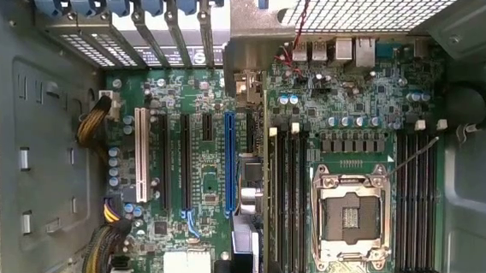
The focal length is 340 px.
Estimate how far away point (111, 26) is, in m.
0.209
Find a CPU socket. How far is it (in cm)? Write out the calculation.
Pixel: (351, 203)
Edges: (350, 175), (351, 260)
Apparent size = √((351 − 350)² + (260 − 175)²) = 85 px
Real size ≈ 8.2 cm
Distance from the camera = focal length × real size ÷ apparent size = 340 × 8.2 ÷ 85 = 32.8 cm
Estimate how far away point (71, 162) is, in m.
0.260
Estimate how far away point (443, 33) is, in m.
0.258
